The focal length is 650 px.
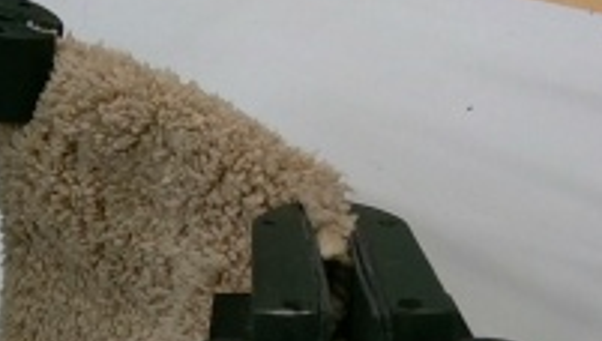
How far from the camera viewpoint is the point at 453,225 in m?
0.294

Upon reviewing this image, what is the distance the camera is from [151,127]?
0.133 meters

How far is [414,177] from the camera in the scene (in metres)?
0.321

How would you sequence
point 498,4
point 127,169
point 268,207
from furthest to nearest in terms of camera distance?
point 498,4
point 127,169
point 268,207

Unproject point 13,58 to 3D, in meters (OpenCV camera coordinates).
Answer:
(-0.067, -0.026, 0.149)

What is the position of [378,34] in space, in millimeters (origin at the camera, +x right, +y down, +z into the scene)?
(49, -86, 423)

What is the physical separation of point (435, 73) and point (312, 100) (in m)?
0.072

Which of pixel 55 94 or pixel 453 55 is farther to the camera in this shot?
pixel 453 55

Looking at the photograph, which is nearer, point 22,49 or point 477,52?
point 22,49

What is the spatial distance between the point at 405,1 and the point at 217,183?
35.7 cm

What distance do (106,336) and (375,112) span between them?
0.787 ft

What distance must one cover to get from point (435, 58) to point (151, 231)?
0.957ft

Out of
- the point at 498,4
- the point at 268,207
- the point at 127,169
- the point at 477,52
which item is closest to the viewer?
the point at 268,207

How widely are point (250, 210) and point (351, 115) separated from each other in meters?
0.257

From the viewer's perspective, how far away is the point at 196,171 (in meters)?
0.123

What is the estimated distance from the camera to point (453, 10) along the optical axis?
1.405ft

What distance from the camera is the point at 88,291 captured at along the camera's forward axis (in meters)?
0.151

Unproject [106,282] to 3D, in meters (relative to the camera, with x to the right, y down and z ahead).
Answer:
(-0.045, 0.026, 0.146)

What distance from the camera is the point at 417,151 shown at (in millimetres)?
334

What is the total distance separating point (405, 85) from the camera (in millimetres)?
377

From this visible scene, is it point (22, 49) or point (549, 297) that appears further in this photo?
point (549, 297)

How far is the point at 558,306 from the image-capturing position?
255 millimetres

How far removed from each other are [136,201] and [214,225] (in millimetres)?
25
